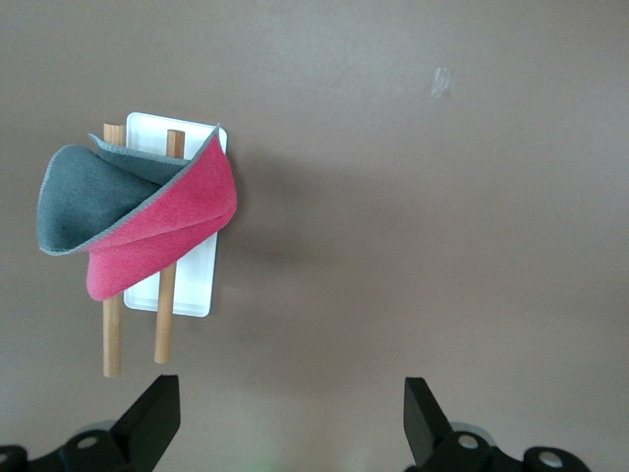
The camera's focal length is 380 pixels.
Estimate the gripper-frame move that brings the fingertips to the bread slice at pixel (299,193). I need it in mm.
No bread slice visible
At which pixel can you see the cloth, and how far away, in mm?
(138,220), 308 mm
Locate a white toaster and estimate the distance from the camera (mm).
No white toaster in view
